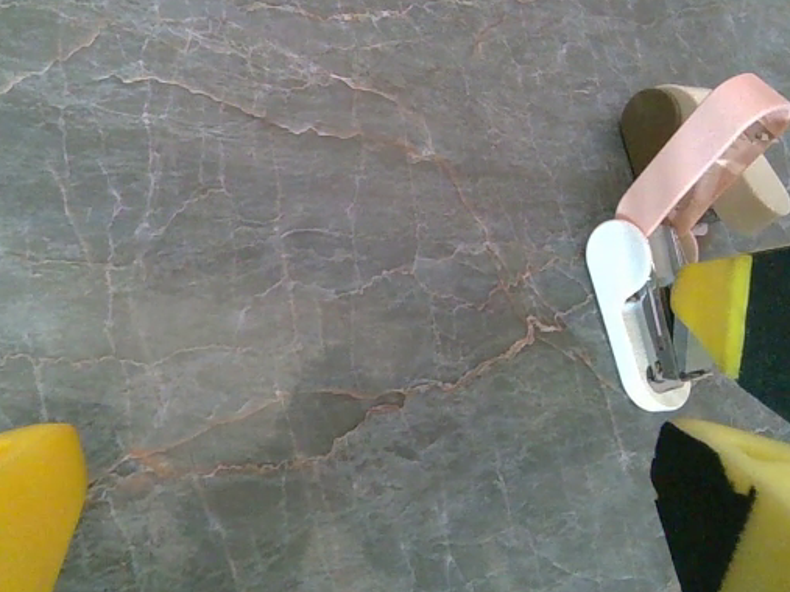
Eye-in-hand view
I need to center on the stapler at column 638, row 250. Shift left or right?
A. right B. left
A.

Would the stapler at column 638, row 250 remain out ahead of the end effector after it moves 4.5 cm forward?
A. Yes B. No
A.

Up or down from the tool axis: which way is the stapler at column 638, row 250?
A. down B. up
A.

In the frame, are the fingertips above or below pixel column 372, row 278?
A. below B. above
A.

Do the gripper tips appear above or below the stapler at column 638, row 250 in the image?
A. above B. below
B.

